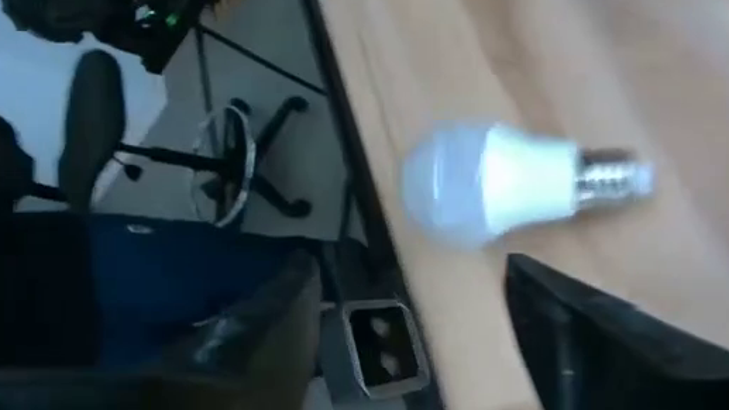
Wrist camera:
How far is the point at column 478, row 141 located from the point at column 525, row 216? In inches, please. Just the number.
1.4
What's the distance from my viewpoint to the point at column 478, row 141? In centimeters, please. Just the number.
18.3
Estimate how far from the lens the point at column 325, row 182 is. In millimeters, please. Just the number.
1455
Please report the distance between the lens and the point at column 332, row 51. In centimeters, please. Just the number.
33.4
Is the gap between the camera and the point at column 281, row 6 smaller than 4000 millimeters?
yes
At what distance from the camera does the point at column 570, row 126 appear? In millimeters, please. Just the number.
202
